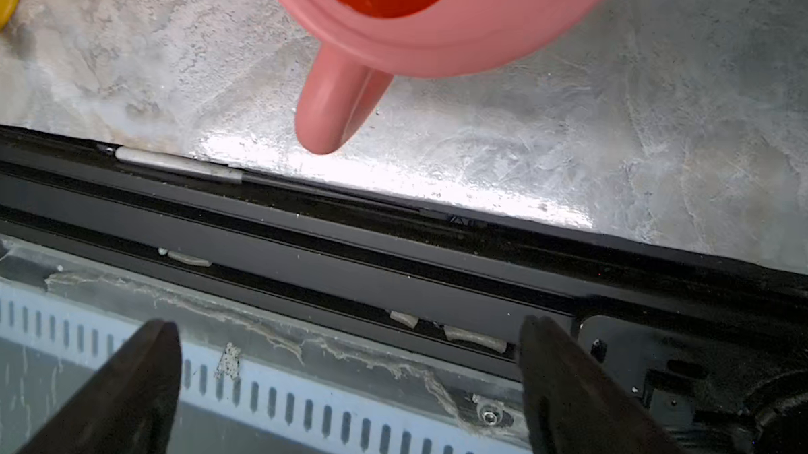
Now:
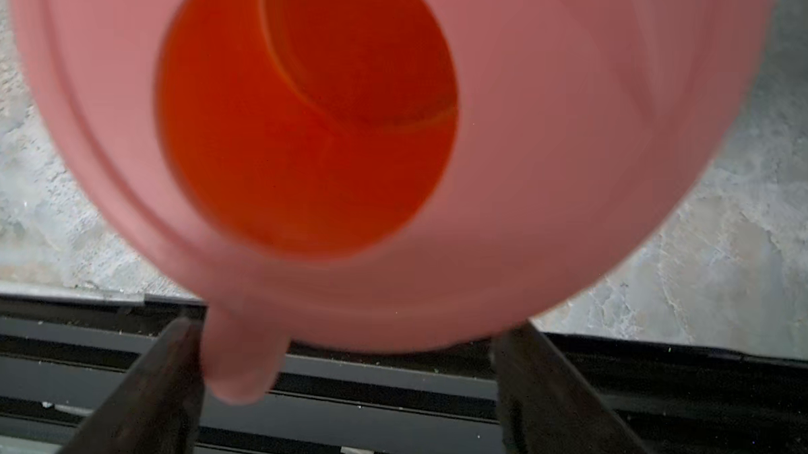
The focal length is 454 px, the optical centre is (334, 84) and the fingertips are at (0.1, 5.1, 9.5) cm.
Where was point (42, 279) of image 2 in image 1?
[169, 149]
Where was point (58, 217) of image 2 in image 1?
[185, 101]
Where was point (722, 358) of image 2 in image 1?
[737, 269]
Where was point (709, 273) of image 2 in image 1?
[729, 189]
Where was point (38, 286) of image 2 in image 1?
[164, 157]
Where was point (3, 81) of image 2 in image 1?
out of view
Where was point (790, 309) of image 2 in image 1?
[805, 228]
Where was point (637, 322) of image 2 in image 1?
[658, 227]
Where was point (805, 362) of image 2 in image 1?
out of view
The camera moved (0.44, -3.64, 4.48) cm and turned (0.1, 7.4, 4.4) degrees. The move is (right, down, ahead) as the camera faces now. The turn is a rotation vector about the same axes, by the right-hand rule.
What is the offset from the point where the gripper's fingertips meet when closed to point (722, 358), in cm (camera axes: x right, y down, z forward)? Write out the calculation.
Same point in image 1: (737, 269)
Lens distortion: small
Corrected for the turn = (737, 269) rotated by (-0.1, -7.4, -4.4) degrees = (654, 226)
Parallax in y = 226 − 358 = -132 px
Pixels from centre = 226 − 84 = 142 px
Depth = (focal length × move down − pixels from centre × move ahead) / parallax = (454 × (-3.64) − 142 × 4.48) / (-132) = (-1652.56 − 636.16) / (-132) = -2288.72 / (-132) = 17.3 cm
Right of the camera ≈ 14.8 cm
Down from the camera ≈ 9.8 cm
From the fingertips = (right, down, depth) − fingertips = (14.8, 9.8, 17.3) − (0.1, 5.1, 9.5) = (14.7, 4.7, 7.8) cm
Between the fingers? no
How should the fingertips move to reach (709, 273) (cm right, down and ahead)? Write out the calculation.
Same point in image 1: (729, 189)
Lens distortion: small
Corrected for the turn = (729, 189) rotated by (-0.1, -7.4, -4.4) degrees = (642, 154)
Parallax in y = 154 − 273 = -119 px
Pixels from centre = 154 − 84 = 70 px
Depth = (focal length × move down − pixels from centre × move ahead) / parallax = (454 × (-3.64) − 70 × 4.48) / (-119) = (-1652.56 − 313.6) / (-119) = -1966.16 / (-119) = 16.5 cm
Right of the camera ≈ 13.6 cm
Down from the camera ≈ 6.4 cm
From the fingertips = (right, down, depth) − fingertips = (13.6, 6.4, 16.5) − (0.1, 5.1, 9.5) = (13.5, 1.3, 7.0) cm
Between the fingers? no
